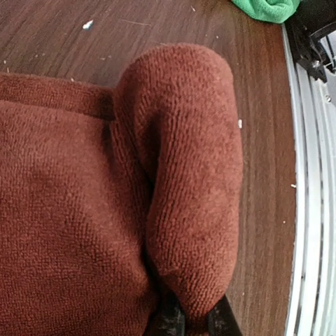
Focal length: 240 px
I want to touch the rust towel at (54, 210). How should I move, in my own frame?
a) 5 centimetres to the left, 5 centimetres up, 1 centimetre back b) 5 centimetres to the left, 5 centimetres down, 1 centimetre back c) 5 centimetres to the right, 5 centimetres up, 1 centimetre back d) 5 centimetres to the right, 5 centimetres down, 1 centimetre back
a
